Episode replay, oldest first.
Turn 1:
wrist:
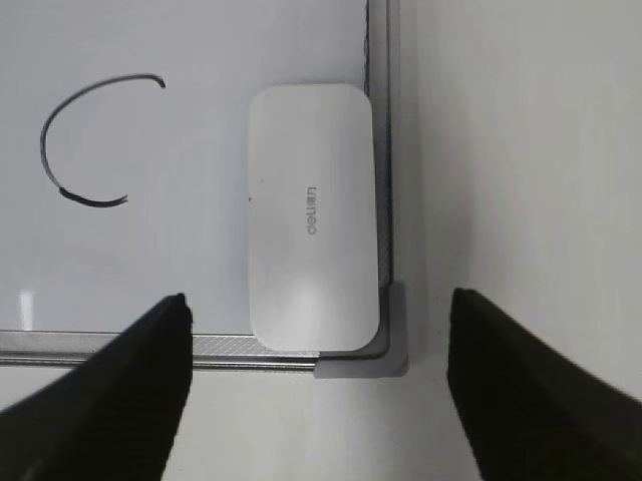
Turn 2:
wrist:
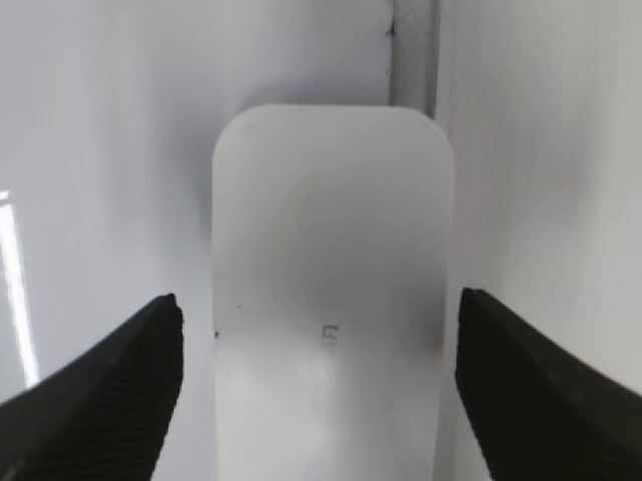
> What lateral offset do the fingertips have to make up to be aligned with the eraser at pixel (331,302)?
right 0.4 cm
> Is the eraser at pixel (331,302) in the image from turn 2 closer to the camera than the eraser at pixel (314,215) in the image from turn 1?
yes
